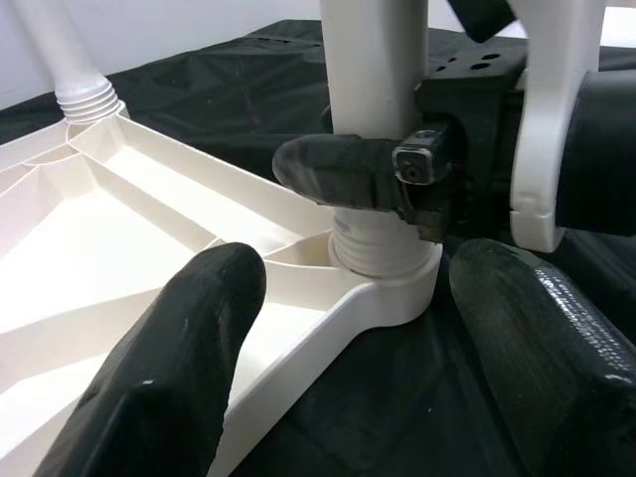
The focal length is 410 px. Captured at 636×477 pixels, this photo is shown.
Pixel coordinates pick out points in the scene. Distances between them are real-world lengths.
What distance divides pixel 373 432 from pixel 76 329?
0.448ft

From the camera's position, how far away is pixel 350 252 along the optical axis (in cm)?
17.5

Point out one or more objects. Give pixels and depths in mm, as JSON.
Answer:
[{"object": "leg", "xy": [373, 118], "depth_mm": 137}]

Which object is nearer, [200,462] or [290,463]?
[200,462]

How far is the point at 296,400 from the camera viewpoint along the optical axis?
164 millimetres

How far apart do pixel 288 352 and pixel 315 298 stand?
1.88 inches

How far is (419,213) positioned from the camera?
0.125 metres

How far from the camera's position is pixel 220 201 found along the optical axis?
0.280 meters

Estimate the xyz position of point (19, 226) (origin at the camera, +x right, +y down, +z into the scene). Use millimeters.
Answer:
(-204, -9, 271)

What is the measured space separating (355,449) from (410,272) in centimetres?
7.3

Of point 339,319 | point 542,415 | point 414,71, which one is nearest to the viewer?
point 542,415

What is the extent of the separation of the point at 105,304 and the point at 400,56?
157 mm

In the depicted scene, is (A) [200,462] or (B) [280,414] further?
(B) [280,414]

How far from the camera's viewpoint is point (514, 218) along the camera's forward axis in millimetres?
107

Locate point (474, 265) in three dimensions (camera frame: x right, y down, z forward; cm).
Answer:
(3.4, 0.6, 8.9)

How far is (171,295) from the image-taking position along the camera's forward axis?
0.234 feet

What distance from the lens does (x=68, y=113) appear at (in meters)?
0.342

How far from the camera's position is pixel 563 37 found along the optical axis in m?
0.087
